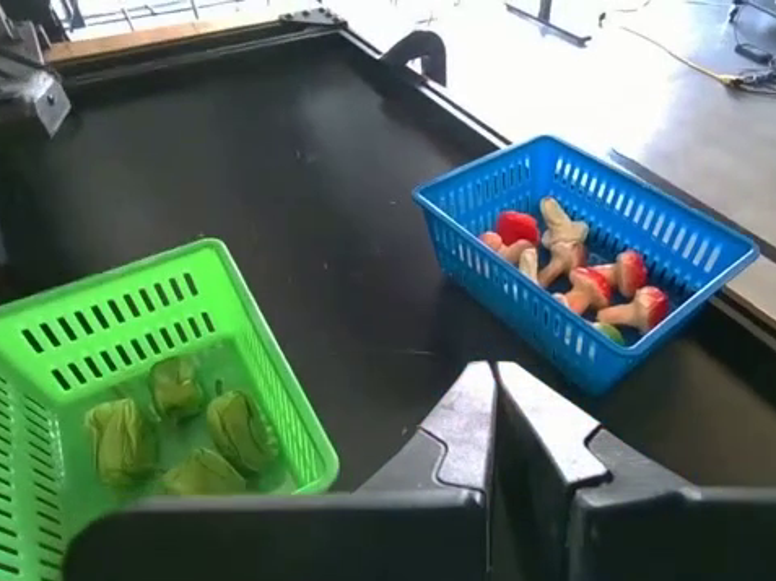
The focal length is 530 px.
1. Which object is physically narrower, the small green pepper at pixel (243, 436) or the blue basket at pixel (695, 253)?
the small green pepper
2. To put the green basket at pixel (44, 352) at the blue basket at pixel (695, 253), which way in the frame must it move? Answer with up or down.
up
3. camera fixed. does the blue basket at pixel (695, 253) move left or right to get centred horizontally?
left
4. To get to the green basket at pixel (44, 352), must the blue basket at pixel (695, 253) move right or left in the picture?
left
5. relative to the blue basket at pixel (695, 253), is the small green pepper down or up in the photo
down
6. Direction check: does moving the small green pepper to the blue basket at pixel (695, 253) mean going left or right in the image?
right
